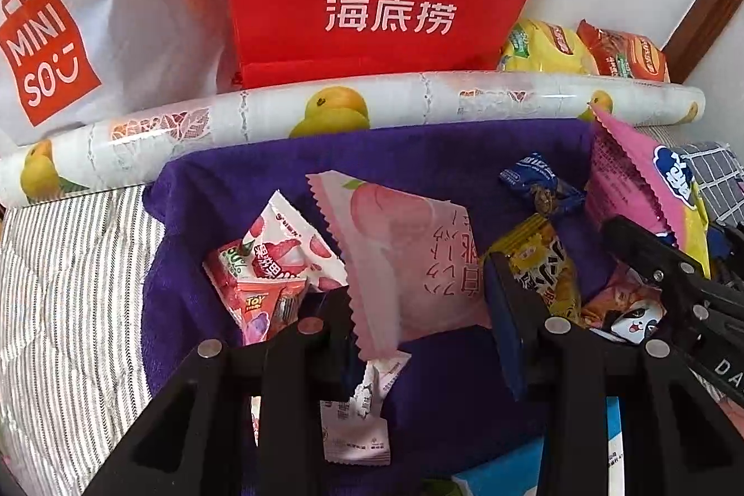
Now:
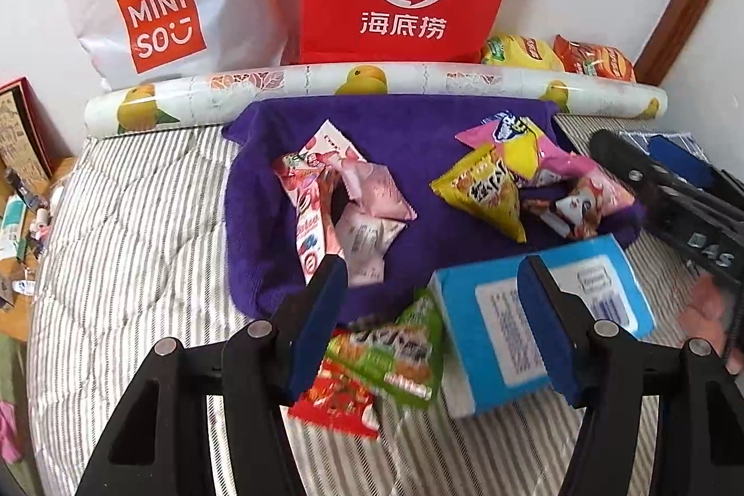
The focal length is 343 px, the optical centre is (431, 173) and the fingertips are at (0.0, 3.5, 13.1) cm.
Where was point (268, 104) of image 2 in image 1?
[192, 162]
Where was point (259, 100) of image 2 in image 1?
[179, 156]
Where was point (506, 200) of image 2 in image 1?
[564, 297]
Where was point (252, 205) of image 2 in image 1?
[178, 344]
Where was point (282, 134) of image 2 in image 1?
[219, 203]
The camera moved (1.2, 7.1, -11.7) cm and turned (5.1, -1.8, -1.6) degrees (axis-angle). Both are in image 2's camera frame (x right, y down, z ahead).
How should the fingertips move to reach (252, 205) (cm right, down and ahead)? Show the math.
In image 1: (178, 344)
Lens distortion: too large to triangulate
Depth by eye ≈ 22.1 cm
Right of the camera ≈ -12.8 cm
Down from the camera ≈ 2.3 cm
Offset = (right, down, depth) − fingertips = (-12.8, 2.3, 22.1) − (0.0, 3.5, 13.1) = (-12.8, -1.2, 9.0) cm
Would closing now pinch that exact spot? no
